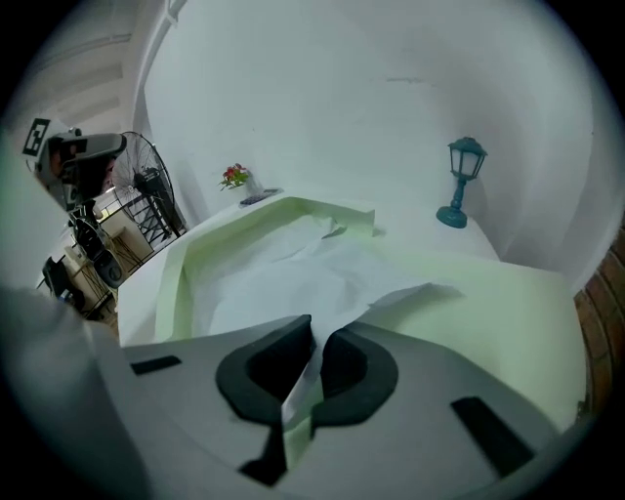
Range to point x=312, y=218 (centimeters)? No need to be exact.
32
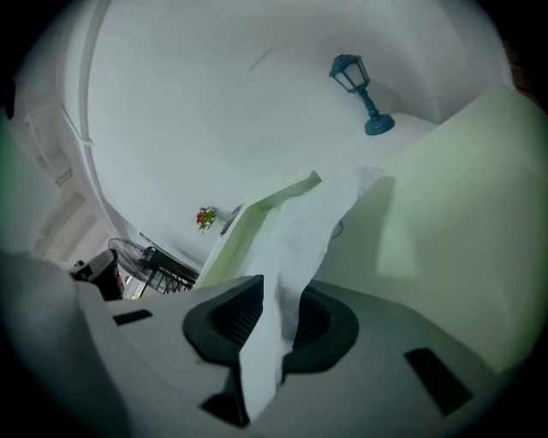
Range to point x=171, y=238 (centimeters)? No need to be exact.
104
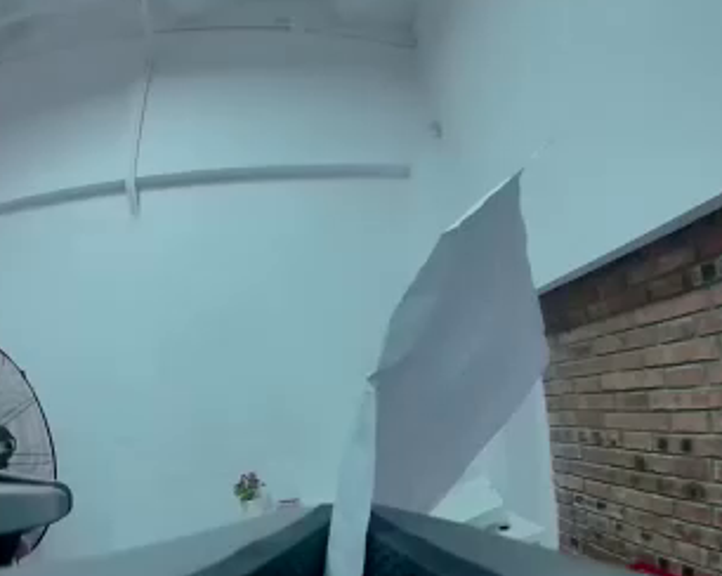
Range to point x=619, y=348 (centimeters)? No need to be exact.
95
